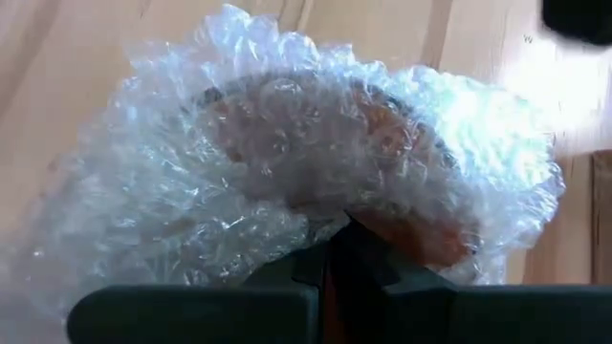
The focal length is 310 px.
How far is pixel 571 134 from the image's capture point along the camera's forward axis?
0.610ft

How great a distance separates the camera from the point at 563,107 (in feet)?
0.608

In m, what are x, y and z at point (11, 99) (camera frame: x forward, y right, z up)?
(0.125, -0.120, 0.030)

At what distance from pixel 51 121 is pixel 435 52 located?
18.6 cm

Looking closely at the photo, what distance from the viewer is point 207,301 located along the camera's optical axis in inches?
1.37

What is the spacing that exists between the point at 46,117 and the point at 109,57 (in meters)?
0.035

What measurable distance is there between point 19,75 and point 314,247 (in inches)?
5.57

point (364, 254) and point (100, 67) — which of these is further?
point (100, 67)

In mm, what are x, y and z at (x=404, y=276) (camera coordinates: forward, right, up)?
(61, 19, -20)

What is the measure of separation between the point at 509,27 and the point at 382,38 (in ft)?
0.270

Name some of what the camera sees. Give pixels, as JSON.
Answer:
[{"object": "bubble wrap", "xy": [316, 215]}]

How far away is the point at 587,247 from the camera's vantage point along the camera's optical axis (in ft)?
0.614

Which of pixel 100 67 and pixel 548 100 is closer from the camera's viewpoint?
pixel 100 67

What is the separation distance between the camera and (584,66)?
0.623 ft

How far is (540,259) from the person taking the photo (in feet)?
0.588

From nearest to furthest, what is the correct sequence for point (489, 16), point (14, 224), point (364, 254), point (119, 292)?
point (119, 292) < point (364, 254) < point (14, 224) < point (489, 16)

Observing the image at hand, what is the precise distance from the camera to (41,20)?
0.127 m

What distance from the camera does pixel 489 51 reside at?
17.5 cm
